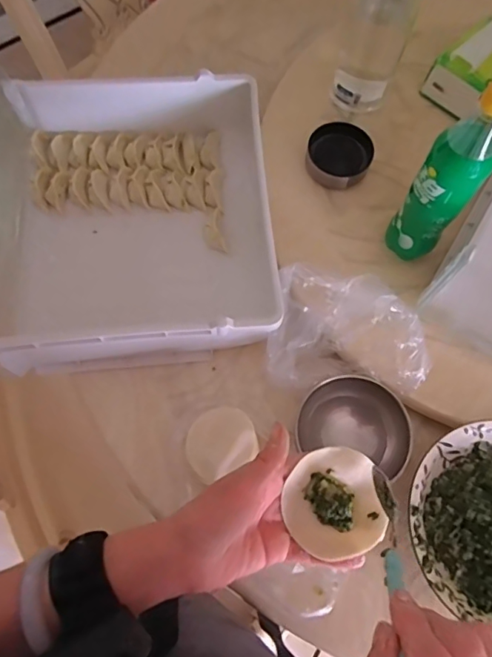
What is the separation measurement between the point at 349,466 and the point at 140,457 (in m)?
0.284

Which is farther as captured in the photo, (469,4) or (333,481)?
(469,4)

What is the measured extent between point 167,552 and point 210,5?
2.818 feet

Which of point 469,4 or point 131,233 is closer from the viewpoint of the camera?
point 131,233

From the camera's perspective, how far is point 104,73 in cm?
79.2

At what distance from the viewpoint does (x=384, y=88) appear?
2.261 ft

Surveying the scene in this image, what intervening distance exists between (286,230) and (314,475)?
0.350m

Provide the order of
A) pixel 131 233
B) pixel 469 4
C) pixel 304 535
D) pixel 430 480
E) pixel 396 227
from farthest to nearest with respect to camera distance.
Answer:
pixel 469 4, pixel 131 233, pixel 396 227, pixel 430 480, pixel 304 535

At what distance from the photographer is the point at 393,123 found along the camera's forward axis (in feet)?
2.272

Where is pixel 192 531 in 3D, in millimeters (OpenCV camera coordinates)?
(-35, 132, 315)

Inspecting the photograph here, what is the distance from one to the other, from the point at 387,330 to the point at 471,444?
15.5 centimetres

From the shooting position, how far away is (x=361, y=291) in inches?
21.12

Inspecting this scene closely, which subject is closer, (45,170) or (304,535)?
(304,535)

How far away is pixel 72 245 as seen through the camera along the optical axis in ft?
2.124

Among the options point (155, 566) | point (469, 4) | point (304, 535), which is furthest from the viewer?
point (469, 4)

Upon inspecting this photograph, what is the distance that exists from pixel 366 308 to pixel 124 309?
0.991ft

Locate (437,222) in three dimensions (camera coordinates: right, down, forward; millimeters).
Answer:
(207, -115, 524)

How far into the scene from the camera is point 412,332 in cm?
53.6

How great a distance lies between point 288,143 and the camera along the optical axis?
657 millimetres

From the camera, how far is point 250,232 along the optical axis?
656 mm

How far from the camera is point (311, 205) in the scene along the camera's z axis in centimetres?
63.5

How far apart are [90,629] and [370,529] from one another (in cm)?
19.5

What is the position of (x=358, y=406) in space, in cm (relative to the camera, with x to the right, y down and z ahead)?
(12.5, 8.6, 53.7)
